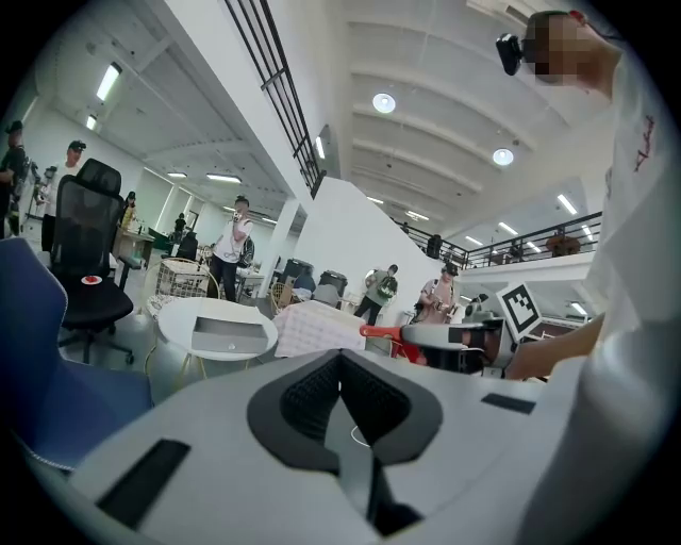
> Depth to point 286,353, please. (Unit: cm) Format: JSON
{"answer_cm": 113}
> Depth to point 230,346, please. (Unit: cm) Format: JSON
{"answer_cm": 41}
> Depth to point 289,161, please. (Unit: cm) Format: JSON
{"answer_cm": 253}
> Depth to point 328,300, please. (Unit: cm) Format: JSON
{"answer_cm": 258}
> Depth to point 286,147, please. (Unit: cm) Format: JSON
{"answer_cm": 225}
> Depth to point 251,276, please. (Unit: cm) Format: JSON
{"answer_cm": 283}
